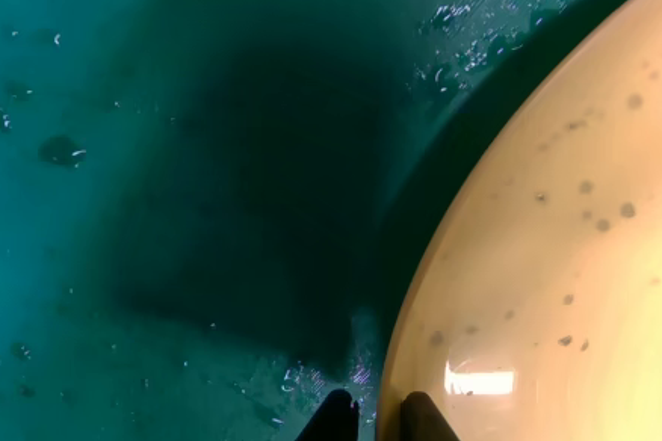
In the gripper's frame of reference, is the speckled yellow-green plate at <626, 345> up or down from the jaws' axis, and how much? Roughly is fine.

Up by 5 mm.

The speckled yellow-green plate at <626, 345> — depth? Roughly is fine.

107 mm.

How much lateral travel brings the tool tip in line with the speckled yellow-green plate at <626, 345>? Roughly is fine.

Right by 55 mm.

